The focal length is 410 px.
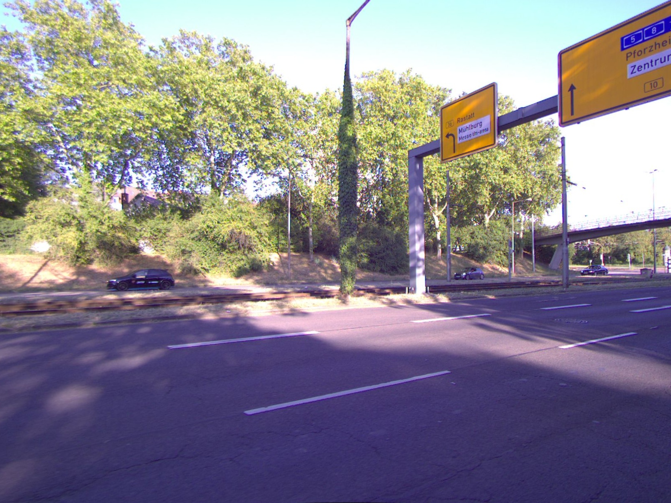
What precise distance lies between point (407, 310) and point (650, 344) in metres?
6.15

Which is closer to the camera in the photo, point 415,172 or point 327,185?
point 415,172

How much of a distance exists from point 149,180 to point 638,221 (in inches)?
2269

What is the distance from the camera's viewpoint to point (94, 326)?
9573mm

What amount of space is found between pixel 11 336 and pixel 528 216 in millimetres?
80413

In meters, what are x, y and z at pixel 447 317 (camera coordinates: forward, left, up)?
(10.81, -2.98, -1.69)

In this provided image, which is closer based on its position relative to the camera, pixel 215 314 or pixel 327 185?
pixel 215 314

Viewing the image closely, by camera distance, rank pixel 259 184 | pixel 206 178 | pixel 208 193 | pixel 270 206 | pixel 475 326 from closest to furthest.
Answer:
1. pixel 475 326
2. pixel 208 193
3. pixel 206 178
4. pixel 259 184
5. pixel 270 206

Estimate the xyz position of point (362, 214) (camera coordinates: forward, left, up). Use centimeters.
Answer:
(5501, -372, 474)

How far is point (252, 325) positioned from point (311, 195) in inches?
1414

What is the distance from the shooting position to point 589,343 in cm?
752

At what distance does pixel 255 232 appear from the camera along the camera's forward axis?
3603cm

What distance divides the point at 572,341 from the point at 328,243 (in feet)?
131

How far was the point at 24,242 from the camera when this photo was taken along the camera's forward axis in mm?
29871

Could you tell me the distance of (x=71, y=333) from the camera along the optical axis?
29.1ft

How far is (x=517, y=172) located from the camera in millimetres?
55594

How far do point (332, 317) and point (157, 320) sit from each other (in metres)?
4.41

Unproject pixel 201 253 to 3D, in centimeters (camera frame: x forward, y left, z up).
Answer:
(3624, 1162, -20)

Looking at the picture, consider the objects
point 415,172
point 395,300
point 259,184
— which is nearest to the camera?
point 395,300

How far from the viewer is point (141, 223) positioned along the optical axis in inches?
1574

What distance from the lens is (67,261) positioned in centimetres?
3296

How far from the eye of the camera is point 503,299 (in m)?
15.5

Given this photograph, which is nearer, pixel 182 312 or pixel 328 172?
pixel 182 312
